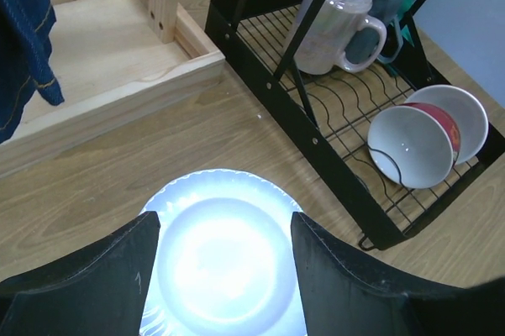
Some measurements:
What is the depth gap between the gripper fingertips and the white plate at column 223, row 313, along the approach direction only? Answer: Approx. 0.022 meters.
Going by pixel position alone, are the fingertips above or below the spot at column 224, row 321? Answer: Above.
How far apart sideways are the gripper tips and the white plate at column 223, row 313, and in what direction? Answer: Left 0.008 meters.
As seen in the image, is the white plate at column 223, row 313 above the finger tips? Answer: No.
